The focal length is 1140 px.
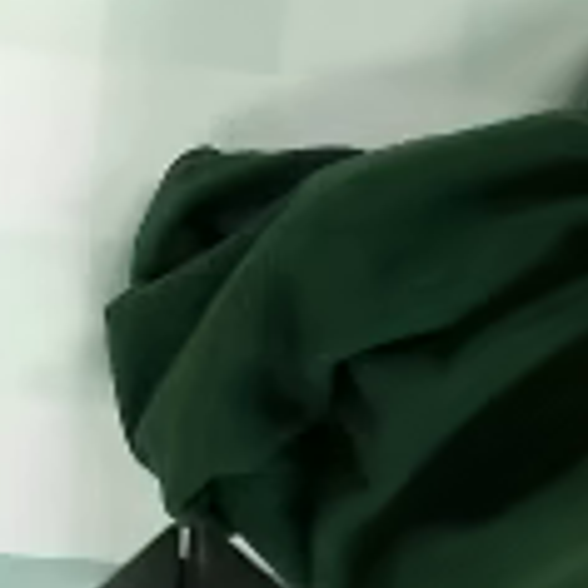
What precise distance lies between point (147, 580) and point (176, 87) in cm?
13.6

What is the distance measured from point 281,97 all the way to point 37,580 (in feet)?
0.442

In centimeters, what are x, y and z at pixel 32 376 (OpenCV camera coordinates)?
(-6.4, 2.0, 27.3)

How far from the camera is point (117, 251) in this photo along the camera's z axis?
0.889 ft

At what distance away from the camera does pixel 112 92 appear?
0.263 m

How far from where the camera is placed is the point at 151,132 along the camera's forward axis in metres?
0.267

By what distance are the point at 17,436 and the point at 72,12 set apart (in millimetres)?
102

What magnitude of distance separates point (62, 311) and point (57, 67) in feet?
0.188

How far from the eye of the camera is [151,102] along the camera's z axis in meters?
0.265

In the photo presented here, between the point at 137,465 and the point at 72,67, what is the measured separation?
9.8 centimetres

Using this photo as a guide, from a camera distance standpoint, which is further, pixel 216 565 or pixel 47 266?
pixel 47 266

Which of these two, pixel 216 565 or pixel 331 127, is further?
pixel 331 127

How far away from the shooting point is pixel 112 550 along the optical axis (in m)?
0.285

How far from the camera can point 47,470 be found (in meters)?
0.279

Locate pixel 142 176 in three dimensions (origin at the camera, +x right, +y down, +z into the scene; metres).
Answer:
(-0.036, -0.028, 0.268)

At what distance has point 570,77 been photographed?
281mm

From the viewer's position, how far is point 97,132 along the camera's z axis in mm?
265

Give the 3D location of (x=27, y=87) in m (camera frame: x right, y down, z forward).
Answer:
(-0.061, -0.048, 0.260)

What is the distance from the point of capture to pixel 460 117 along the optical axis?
278 mm

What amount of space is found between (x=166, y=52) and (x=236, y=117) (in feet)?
0.072
